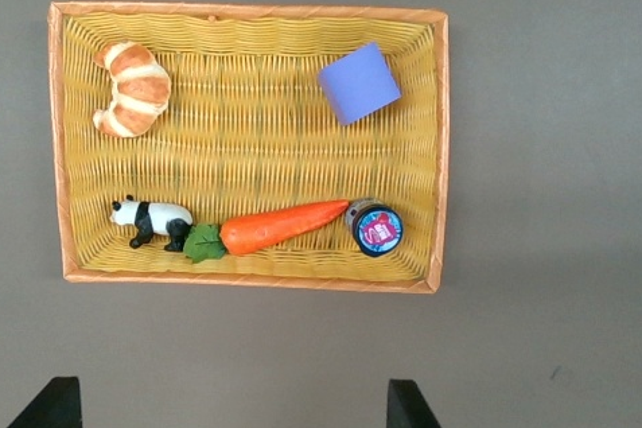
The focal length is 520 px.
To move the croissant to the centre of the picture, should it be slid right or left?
Right.
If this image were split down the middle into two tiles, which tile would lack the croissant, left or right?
Right.
